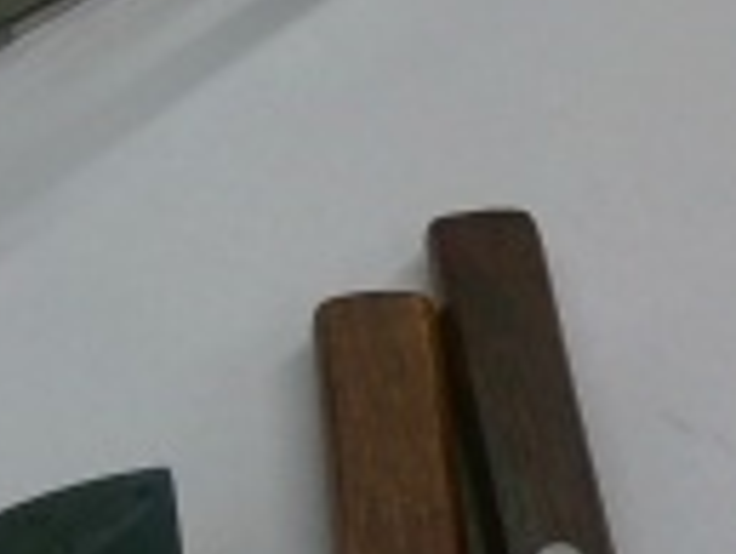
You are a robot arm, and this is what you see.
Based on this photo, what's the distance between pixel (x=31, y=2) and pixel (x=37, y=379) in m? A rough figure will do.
approximately 0.08 meters

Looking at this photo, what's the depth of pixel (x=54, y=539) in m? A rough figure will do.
approximately 0.08 meters

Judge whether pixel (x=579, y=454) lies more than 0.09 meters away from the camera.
yes

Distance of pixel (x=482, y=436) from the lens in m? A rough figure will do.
approximately 0.15 meters

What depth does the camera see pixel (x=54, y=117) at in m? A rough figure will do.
approximately 0.21 meters

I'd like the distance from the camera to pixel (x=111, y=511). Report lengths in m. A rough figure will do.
approximately 0.08 meters

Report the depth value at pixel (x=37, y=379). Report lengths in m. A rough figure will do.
approximately 0.17 meters

